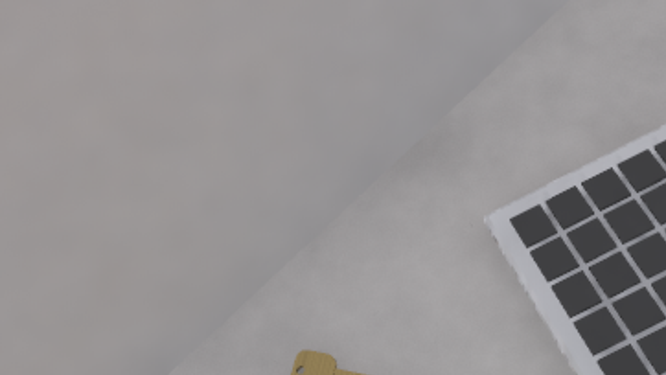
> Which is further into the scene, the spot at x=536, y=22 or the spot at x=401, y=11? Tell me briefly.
The spot at x=536, y=22 sits farther back.
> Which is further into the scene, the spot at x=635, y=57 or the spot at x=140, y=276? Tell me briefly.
The spot at x=635, y=57 sits farther back.
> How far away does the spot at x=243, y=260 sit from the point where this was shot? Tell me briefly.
46.0 cm, roughly.
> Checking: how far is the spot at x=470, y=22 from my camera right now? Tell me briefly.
The depth is 46.3 cm.
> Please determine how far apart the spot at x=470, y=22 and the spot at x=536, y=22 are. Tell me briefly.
Close to 6.2 cm.
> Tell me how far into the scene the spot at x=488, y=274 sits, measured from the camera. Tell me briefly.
45.9 cm.
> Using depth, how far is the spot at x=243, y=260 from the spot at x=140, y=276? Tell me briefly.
Roughly 6.3 cm in a straight line.
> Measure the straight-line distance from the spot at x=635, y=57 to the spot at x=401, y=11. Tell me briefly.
Around 14.6 cm.
